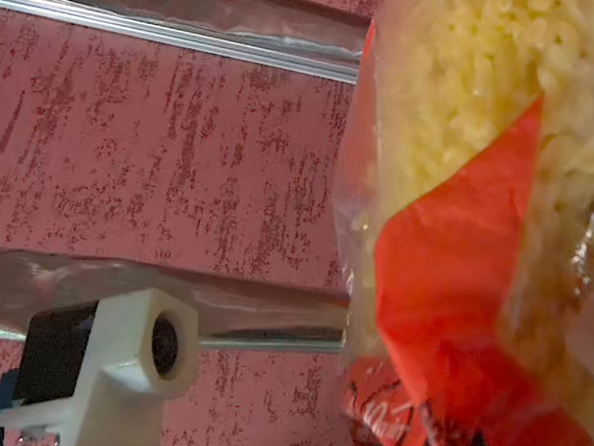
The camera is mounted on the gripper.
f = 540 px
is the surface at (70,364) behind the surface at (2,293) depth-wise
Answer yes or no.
No.

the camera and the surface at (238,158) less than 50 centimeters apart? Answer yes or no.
No.

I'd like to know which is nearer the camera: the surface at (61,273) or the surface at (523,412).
The surface at (523,412).

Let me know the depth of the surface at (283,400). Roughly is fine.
About 59 centimeters.

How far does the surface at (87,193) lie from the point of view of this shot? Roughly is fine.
About 63 centimeters.

